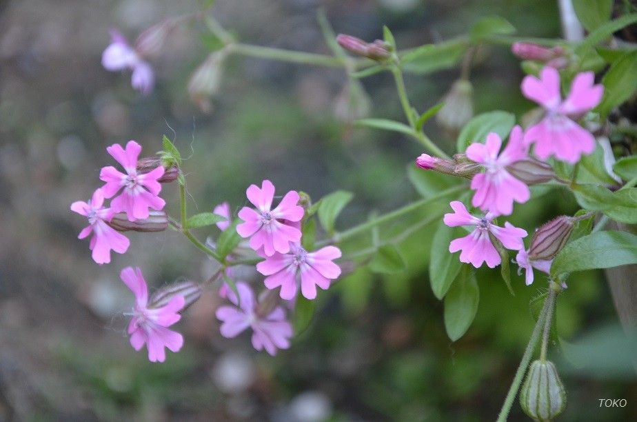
(1) How much is the distance from the green stem at pixel <389, 216> to the flower cluster at pixel <519, 172>? Give it in cm. Use a full sentence.
Solution: The estimated distance from the flower cluster at pixel <519, 172> to the green stem at pixel <389, 216> is 5.6 cm.
(2) How much is the distance from the surface at <277, 317> to the green leaf at pixel <461, 304>? Give it in cm. Use a full sentence.
Solution: The estimated distance from the green leaf at pixel <461, 304> to the surface at <277, 317> is 4.6 cm.
(3) How much is the distance from the surface at <504, 194> to the seed pod at pixel <142, 224>? Give it in cm. Use a full sentence.
Solution: The estimated distance from the seed pod at pixel <142, 224> to the surface at <504, 194> is 7.9 cm.
(4) How much is the distance from the surface at <632, 34> to the surface at <278, 253>? Give it in cm. Use a full sentence.
Solution: The estimated distance from the surface at <278, 253> to the surface at <632, 34> is 10.3 cm.
(5) how about the green stem at pixel <389, 216>, is it farther than 40 cm from the camera
(Y/N)
Solution: N.
(6) distance from camera to the seed pod at pixel <142, 224>? Give it in cm. Use a full sentence.
Solution: The picture puts the seed pod at pixel <142, 224> at a depth of 21.4 cm.
